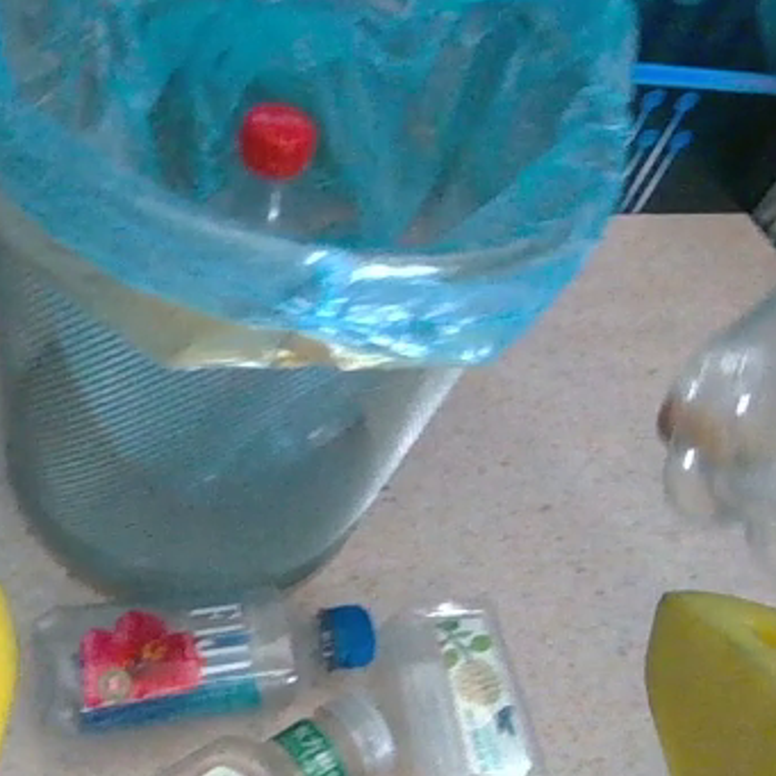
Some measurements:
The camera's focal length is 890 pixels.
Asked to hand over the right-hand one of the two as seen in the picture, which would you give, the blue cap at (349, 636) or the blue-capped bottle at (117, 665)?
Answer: the blue cap
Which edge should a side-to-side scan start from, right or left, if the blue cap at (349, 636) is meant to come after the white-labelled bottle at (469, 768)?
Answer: right
